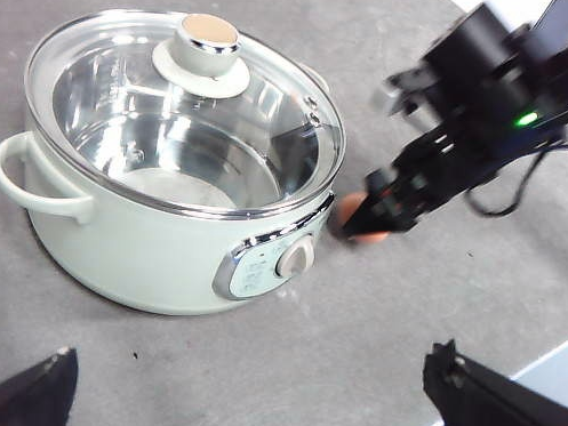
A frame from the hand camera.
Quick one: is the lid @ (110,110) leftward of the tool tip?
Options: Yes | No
Yes

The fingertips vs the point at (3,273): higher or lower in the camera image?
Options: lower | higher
lower

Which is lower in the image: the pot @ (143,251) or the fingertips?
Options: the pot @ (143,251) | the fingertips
the fingertips

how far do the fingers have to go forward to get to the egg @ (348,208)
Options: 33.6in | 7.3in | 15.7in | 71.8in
15.7in

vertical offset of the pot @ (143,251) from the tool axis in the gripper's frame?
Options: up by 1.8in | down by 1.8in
down by 1.8in

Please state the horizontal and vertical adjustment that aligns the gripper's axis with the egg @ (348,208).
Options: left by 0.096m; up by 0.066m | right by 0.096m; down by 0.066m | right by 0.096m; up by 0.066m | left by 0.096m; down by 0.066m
right by 0.096m; down by 0.066m

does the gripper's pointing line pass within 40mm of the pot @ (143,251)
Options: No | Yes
No

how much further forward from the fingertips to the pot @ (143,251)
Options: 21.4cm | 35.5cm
21.4cm

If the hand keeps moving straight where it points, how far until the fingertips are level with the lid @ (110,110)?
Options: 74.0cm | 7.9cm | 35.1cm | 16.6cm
35.1cm

